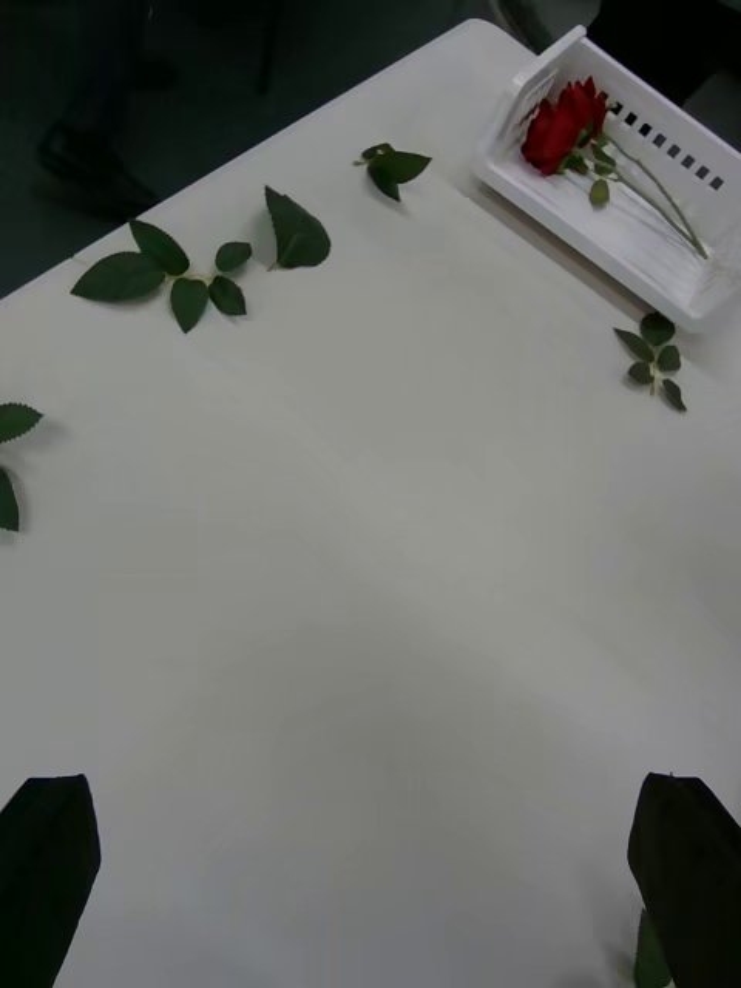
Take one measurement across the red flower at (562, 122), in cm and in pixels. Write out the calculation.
Actual size ≈ 8.2 cm
Opposite edges: (542, 100), (582, 145)
Size in pixels = √((582 − 542)² + (145 − 100)²) = 60 px
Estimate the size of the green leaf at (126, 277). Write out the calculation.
Actual size ≈ 6.5 cm
Opposite edges: (82, 277), (164, 277)
Size in pixels = 164 − 82 = 82 px
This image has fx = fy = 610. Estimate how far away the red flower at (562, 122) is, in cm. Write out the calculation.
Depth = focal length × actual size / size in pixels = 610 × 8.2 / 60 = 83.4 cm
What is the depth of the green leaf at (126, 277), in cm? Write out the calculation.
Depth = focal length × actual size / size in pixels = 610 × 6.5 / 82 = 48.4 cm
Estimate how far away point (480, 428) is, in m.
0.579
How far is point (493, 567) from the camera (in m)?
0.514
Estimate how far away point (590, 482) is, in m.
0.597
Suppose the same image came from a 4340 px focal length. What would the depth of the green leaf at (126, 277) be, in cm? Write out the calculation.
Depth = focal length × actual size / size in pixels = 4340 × 6.5 / 82 = 344.0 cm
